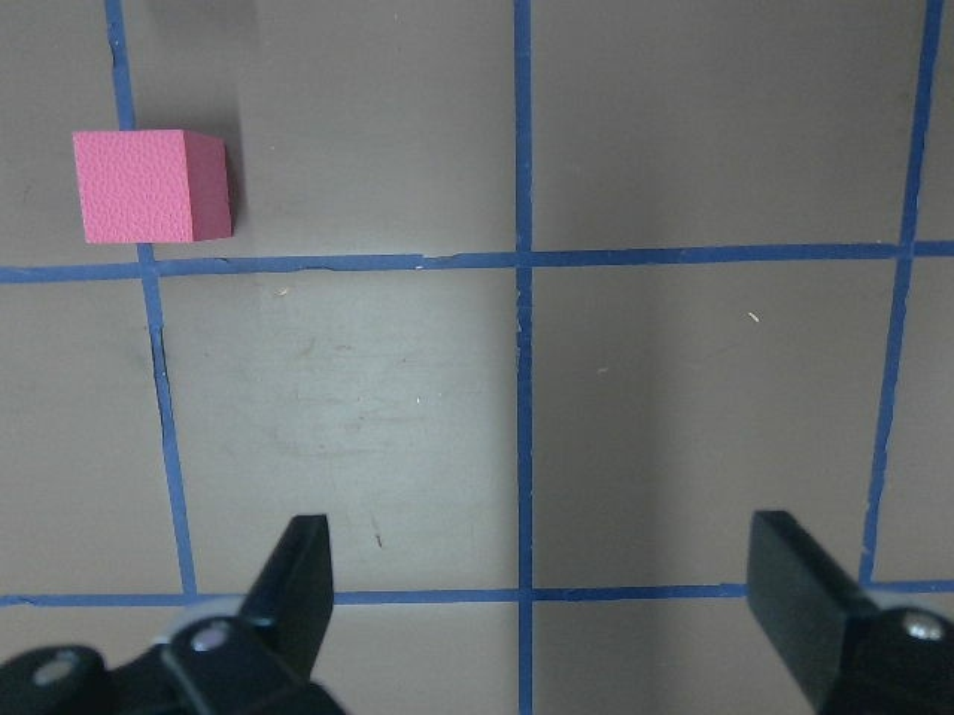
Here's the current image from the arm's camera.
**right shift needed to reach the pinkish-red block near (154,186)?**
Nope.

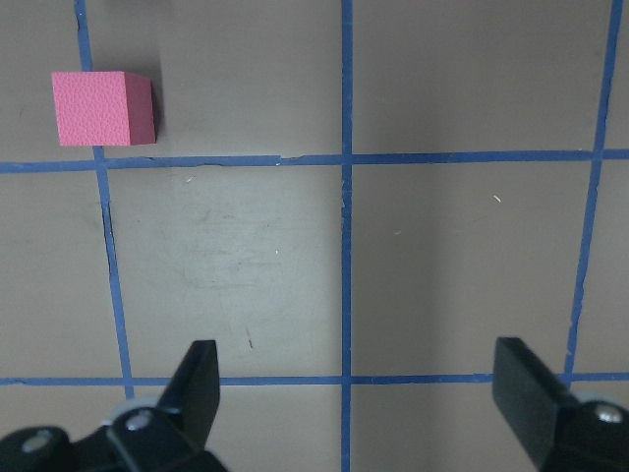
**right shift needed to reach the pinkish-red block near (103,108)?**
Nope.

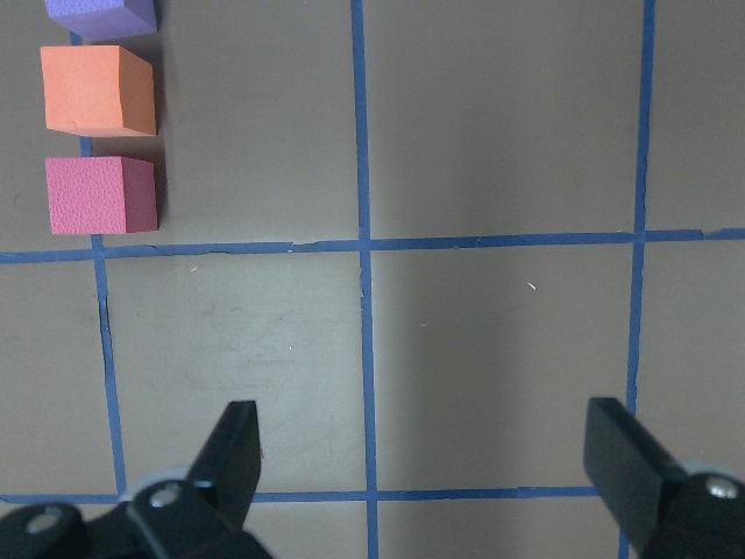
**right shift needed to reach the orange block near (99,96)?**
Nope.

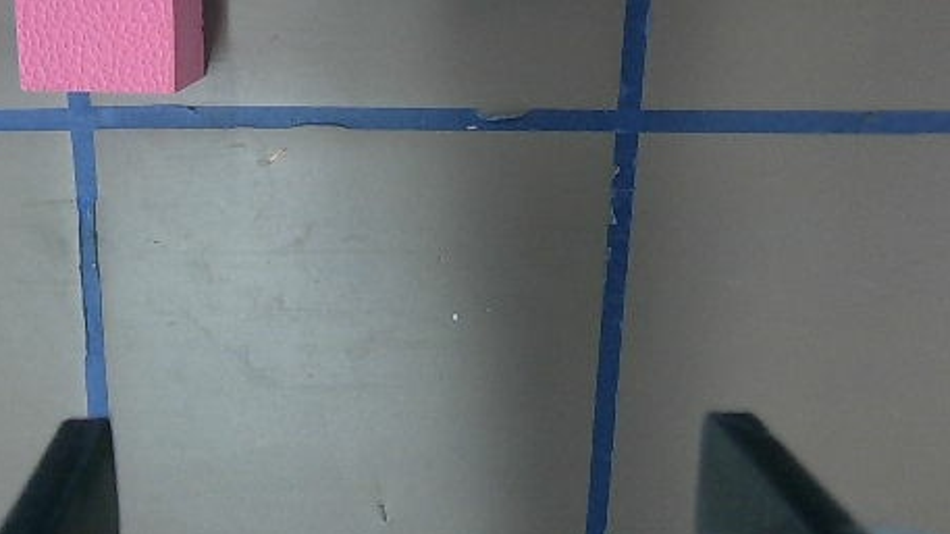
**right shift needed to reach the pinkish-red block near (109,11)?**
Nope.

